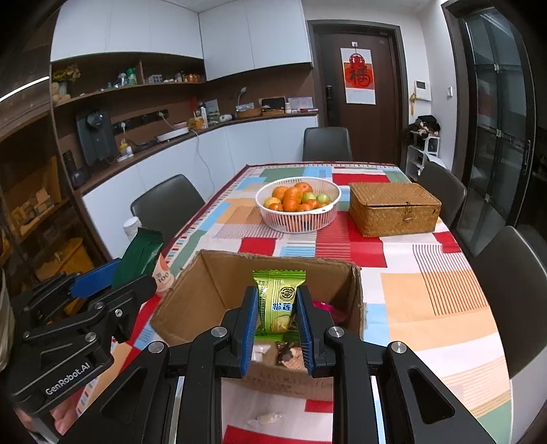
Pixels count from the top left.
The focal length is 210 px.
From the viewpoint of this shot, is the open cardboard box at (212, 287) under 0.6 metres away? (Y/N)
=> Y
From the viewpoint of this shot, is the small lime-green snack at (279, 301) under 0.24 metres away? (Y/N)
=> Y
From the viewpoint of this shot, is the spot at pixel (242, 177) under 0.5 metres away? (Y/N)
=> N
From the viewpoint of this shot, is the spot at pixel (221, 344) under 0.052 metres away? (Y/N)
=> N
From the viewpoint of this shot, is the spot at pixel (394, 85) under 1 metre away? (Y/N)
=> N
